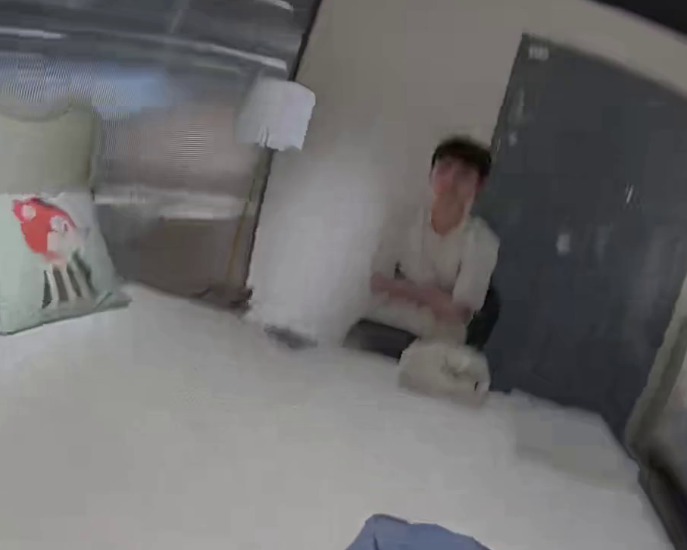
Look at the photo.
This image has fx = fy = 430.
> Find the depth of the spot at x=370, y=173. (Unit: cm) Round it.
Roughly 270 cm
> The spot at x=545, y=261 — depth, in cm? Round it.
Roughly 243 cm
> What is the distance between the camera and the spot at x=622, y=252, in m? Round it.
Roughly 2.28 m
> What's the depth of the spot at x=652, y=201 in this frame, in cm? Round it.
Roughly 220 cm
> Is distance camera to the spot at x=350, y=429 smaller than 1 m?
Yes
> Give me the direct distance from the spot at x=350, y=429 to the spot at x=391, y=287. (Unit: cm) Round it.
Roughly 83 cm
